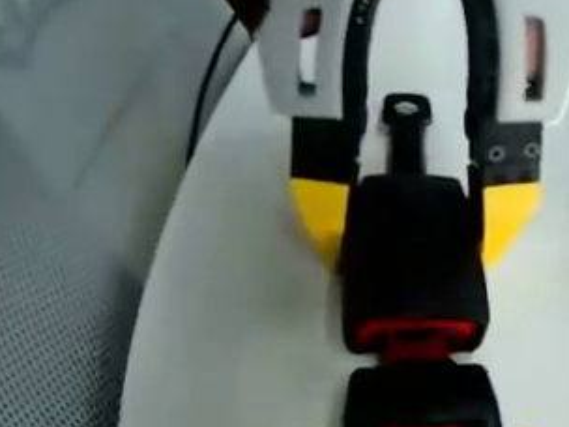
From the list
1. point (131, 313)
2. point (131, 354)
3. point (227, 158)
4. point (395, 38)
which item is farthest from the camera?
point (395, 38)

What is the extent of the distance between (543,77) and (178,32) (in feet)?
0.81

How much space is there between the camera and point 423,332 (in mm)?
118

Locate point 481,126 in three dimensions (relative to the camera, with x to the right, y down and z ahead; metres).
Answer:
(0.059, -0.029, 0.110)

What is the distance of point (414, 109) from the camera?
213 mm

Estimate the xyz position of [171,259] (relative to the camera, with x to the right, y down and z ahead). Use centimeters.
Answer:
(-5.6, 2.0, 18.8)

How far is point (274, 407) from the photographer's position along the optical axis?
133mm

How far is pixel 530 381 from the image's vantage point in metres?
0.11

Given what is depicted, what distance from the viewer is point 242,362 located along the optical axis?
0.15 meters

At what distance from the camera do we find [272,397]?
0.14 meters

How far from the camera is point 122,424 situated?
141 millimetres

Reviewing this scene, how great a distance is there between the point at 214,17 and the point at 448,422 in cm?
31.9

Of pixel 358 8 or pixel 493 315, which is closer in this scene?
pixel 358 8

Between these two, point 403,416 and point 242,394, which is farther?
point 242,394

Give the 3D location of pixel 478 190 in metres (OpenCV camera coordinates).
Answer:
(0.066, -0.009, 0.125)

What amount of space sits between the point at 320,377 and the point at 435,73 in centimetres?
21.2

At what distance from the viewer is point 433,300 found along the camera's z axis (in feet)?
0.38

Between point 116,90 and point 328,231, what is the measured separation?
0.16 meters

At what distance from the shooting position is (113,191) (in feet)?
0.69

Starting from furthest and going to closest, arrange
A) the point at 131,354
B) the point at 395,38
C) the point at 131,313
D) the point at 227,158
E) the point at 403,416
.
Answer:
1. the point at 395,38
2. the point at 227,158
3. the point at 131,313
4. the point at 131,354
5. the point at 403,416

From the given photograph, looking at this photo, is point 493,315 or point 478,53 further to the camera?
point 493,315

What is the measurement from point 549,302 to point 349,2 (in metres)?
0.14

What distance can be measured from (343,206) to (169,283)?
9.3cm
